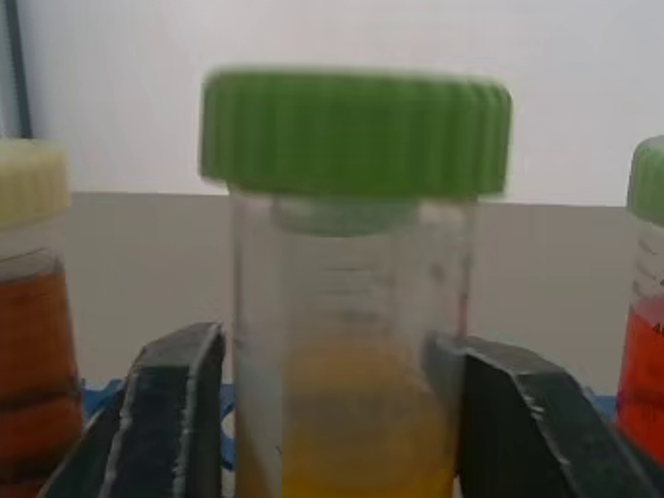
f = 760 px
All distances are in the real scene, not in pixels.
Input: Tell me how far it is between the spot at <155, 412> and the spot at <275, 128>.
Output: approximately 1.1 inches
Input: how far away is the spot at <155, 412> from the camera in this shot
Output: approximately 2.8 inches
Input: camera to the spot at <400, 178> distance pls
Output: approximately 2.8 inches
